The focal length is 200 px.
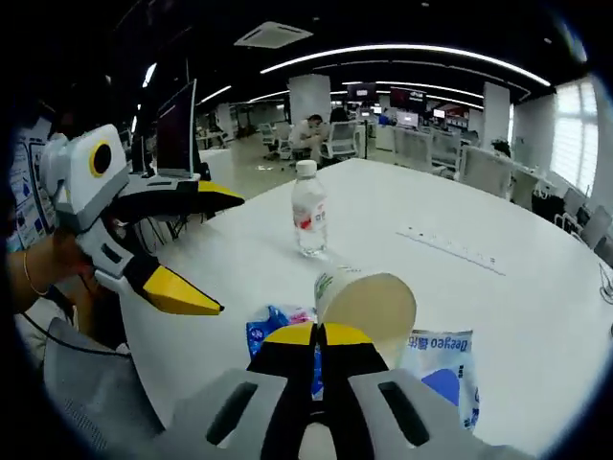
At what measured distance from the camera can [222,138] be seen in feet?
16.033

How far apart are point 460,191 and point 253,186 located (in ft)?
9.343

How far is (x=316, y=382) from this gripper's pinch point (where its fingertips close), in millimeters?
126

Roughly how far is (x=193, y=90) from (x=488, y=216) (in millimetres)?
920

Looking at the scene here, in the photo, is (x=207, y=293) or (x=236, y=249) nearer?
(x=207, y=293)

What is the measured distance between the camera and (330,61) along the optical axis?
3897 mm

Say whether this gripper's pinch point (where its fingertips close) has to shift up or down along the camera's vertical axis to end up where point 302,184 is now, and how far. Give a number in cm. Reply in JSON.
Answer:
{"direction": "up", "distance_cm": 13.5}

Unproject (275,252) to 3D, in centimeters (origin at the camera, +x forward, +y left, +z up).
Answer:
(40.7, 8.1, -3.8)

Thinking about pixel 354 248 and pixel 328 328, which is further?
pixel 354 248

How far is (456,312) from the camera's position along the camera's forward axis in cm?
25.0

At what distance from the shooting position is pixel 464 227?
44.9 cm

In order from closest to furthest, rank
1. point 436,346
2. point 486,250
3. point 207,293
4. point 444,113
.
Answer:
1. point 436,346
2. point 207,293
3. point 486,250
4. point 444,113

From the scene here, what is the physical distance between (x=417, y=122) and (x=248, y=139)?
427.7cm

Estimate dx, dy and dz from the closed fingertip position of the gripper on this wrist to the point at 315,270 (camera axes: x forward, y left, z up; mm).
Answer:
(229, 10, -10)

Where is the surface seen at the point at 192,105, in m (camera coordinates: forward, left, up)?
(0.323, 0.275, 0.287)

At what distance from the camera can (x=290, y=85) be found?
4.504 m

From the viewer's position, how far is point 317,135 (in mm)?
2931

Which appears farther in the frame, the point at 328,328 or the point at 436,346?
the point at 436,346

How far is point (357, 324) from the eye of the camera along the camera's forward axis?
11.6cm

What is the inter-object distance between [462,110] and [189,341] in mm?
6872

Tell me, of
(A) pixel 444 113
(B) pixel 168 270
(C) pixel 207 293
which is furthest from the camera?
(A) pixel 444 113

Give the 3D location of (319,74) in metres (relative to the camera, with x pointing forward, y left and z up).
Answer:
(4.479, -0.128, 4.588)

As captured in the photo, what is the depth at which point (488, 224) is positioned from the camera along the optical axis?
45.3cm

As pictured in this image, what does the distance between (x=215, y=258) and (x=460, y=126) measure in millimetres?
6610

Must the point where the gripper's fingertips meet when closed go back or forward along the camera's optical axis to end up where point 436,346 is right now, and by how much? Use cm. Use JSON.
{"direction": "forward", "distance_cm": 7.0}

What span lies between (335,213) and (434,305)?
0.341 meters

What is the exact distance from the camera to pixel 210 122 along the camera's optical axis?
4625 millimetres
